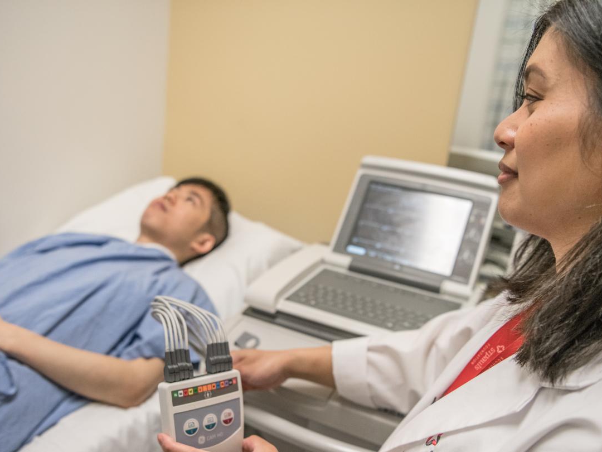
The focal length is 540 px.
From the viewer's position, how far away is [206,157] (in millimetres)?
2066

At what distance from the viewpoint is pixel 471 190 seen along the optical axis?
1.49 metres

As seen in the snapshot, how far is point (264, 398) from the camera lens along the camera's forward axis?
1.07 m

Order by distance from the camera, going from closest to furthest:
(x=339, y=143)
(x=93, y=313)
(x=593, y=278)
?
(x=593, y=278) < (x=93, y=313) < (x=339, y=143)

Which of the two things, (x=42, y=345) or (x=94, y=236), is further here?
(x=94, y=236)

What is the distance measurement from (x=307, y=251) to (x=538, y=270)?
79 cm

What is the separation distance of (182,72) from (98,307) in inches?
43.1

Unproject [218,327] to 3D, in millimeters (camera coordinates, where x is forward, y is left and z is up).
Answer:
(852, 129, -159)

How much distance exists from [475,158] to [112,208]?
1212mm

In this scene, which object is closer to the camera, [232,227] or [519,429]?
[519,429]

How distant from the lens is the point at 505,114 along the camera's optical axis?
1847 millimetres

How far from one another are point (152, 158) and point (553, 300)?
5.72 ft

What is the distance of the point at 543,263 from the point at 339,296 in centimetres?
55

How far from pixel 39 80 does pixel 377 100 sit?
103cm

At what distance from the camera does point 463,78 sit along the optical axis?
1.63m

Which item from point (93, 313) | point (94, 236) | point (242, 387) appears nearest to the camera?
point (242, 387)

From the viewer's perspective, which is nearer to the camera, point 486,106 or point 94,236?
point 94,236

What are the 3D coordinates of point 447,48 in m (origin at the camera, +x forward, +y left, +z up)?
(1.63, -0.44, 0.53)

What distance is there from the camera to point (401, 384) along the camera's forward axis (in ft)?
3.32

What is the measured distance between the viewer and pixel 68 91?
1683 millimetres

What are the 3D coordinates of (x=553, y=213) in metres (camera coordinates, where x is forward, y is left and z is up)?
(0.67, -0.31, 0.02)

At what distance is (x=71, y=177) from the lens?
177 centimetres

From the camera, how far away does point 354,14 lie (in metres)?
1.72
